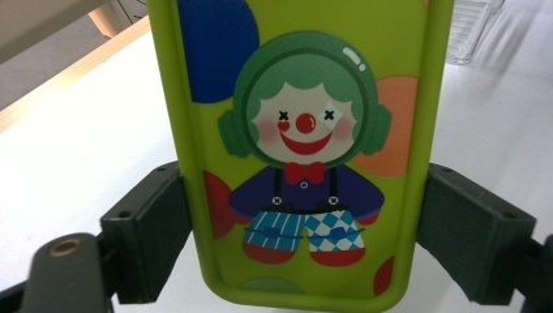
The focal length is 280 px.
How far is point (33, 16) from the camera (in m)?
1.23
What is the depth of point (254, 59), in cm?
6.9
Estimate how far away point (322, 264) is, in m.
0.09
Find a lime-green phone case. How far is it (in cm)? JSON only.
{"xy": [301, 78], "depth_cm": 6.9}
